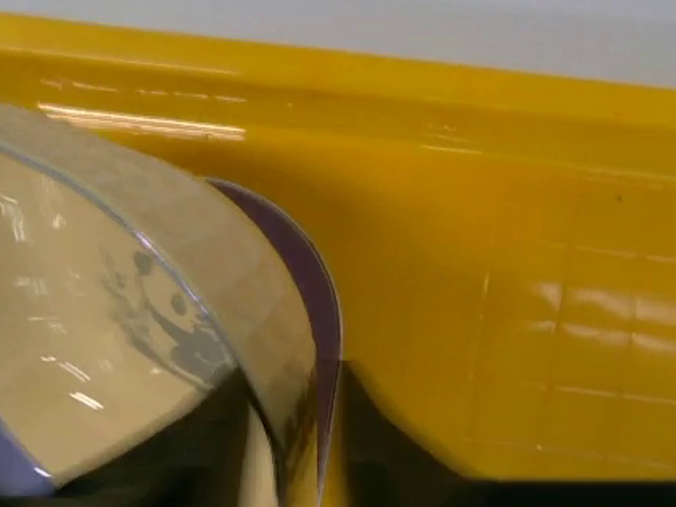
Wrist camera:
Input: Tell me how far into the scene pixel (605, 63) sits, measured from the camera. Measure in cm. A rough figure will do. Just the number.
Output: 23
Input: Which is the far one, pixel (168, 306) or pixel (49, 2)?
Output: pixel (49, 2)
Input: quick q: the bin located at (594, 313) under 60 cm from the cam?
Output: Yes
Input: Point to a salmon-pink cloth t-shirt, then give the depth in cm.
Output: Not in frame
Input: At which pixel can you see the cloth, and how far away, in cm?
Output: No cloth visible
